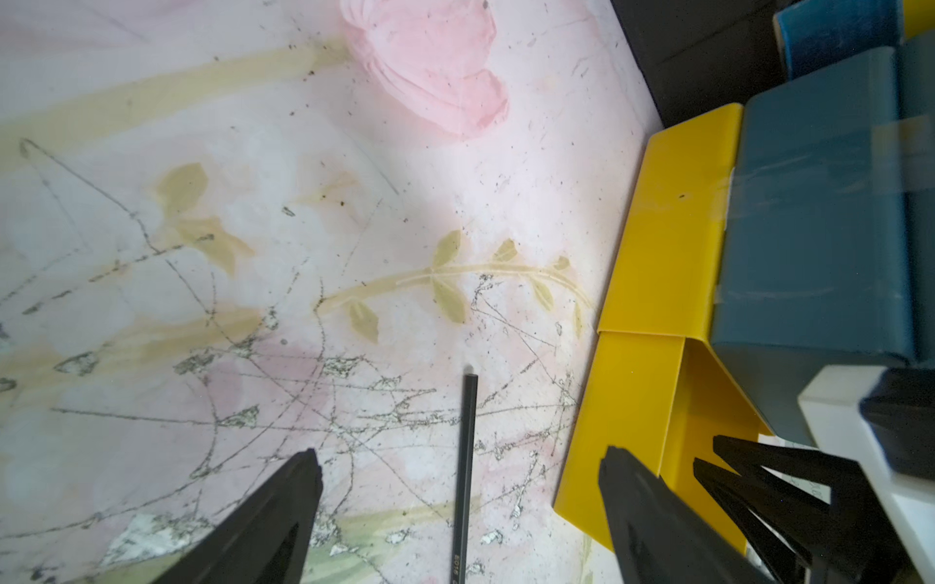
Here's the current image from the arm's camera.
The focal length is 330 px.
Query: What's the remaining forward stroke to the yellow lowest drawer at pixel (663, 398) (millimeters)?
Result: Roughly 89 mm
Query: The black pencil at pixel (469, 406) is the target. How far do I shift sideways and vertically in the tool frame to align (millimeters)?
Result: Right 5 mm, down 52 mm
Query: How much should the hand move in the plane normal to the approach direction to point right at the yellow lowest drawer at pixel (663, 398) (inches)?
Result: Right 5.0 in, down 2.5 in
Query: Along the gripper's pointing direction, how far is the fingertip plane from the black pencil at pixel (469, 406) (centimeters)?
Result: Roughly 7.2 cm
